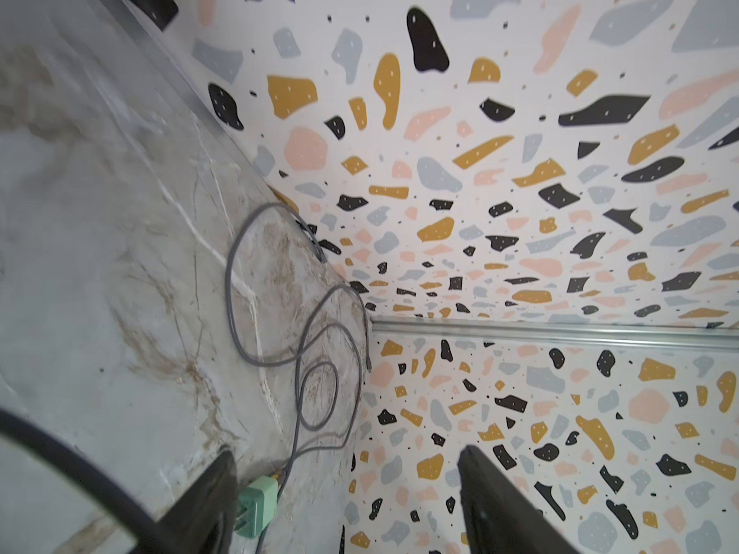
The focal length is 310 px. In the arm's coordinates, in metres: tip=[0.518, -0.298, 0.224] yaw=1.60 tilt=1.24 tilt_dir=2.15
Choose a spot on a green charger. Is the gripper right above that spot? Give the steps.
Green charger: at (258, 497)
Where the gripper would land: (5, 393)
Error right in the image ≈ 0.190 m
Error up in the image ≈ -0.146 m
Image right, in the arm's axes = (cos(yaw), sin(yaw)) = (cos(1.60), sin(1.60)) = (-0.029, 1.000)
Image up, in the arm's axes = (-sin(yaw), cos(yaw)) = (-1.000, -0.029)
Move = error right × image right + error up × image up = 0.190 × (-0.029, 1.000) + (-0.146) × (-1.000, -0.029) = (0.140, 0.194) m
Target = tip + move = (0.518, -0.298) + (0.140, 0.194) = (0.658, -0.104) m
Length of the move = √(0.140² + 0.194²) = 0.239 m
Lined up (within 0.02 m)? 0.239 ≥ 0.02, so no
